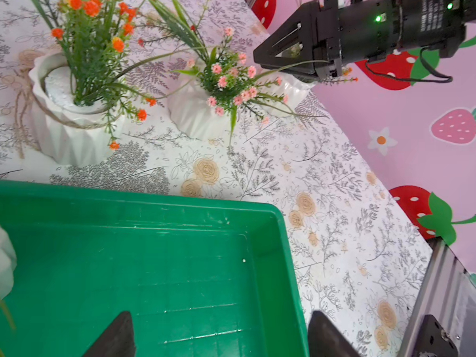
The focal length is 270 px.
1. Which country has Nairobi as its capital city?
Kenya
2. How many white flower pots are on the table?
Two
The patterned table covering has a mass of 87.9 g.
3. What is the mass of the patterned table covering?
The patterned table covering has a mass of 87.9 g.
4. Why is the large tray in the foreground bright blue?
The large tray in the foreground is green, not blue.
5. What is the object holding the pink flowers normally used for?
Holding plants or flowers
6. Shift needed to aim at the orange-flowered pot seen at <66, 136>, excluding any forward motion? Round it.
I'd say 15 cm to the left and 0 cm up.
7. how far ahead of the gripper tips is the orange-flowered pot seen at <66, 136> along its axis
Round it.
Roughly 18 cm.
